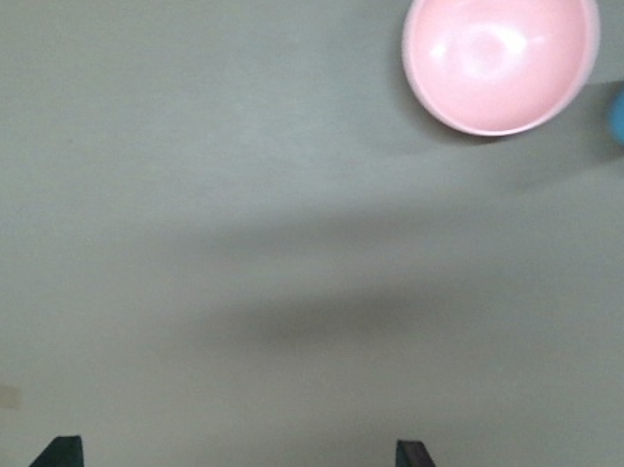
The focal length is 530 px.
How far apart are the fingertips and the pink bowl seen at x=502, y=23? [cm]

40.5

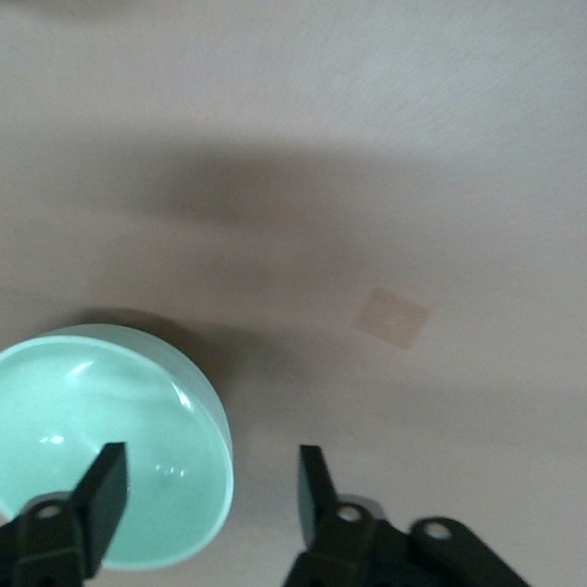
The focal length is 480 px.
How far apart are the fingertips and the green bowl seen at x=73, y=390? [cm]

11.8

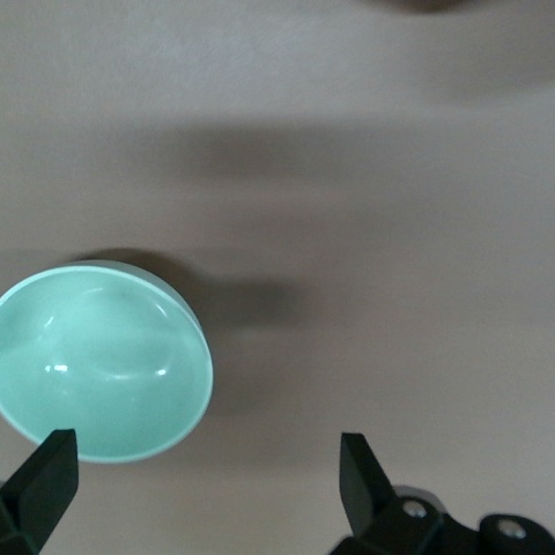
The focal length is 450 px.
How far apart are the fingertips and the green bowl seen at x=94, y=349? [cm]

17.0

